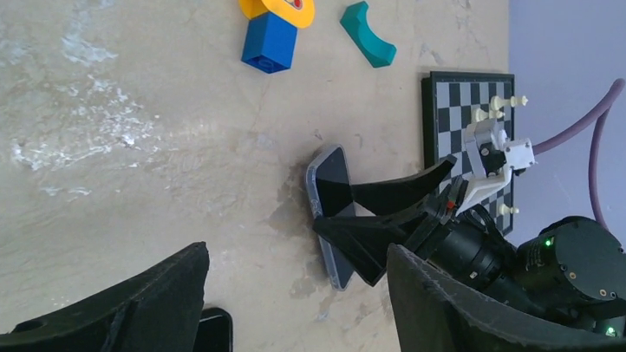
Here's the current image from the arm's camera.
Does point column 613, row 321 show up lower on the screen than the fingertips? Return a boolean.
true
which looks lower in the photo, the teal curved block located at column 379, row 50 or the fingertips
the fingertips
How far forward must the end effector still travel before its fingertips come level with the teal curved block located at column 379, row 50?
330 mm
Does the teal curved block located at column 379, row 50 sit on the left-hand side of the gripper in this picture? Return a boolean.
false
